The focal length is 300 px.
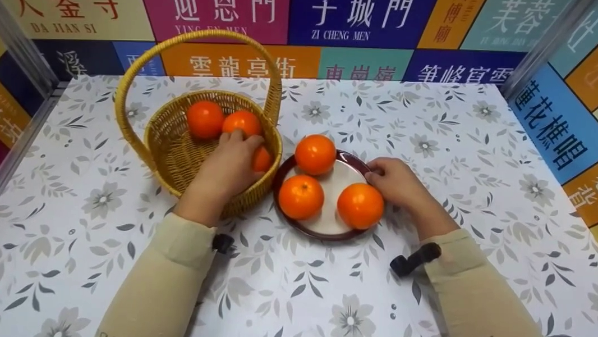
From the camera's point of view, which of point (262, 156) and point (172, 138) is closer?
point (262, 156)

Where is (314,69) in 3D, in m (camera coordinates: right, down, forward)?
(0.038, -0.252, 0.765)

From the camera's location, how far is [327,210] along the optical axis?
0.540m

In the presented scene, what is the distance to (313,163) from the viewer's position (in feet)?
1.813

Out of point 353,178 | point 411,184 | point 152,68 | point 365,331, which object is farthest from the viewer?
point 152,68

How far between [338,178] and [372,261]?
6.60 inches

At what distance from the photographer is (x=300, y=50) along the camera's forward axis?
726 mm

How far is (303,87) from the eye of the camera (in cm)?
76.4

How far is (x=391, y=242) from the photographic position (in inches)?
20.98

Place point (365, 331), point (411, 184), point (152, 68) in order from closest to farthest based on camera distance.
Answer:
point (365, 331) → point (411, 184) → point (152, 68)

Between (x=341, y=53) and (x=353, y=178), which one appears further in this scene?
(x=341, y=53)

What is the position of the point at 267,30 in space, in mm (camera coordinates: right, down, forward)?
(-72, -316, 681)

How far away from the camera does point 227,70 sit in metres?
0.752

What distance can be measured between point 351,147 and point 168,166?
0.387m

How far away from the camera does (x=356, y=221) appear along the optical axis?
49.4 centimetres

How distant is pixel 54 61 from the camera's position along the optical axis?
2.308 feet

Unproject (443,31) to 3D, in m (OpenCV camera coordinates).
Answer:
(0.331, -0.315, 0.708)

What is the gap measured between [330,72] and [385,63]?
0.458ft

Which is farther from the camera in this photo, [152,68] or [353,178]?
[152,68]

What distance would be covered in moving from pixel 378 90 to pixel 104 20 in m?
0.664

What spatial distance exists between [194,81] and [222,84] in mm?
72

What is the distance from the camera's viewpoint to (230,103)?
623 mm

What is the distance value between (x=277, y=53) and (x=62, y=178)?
0.536 m
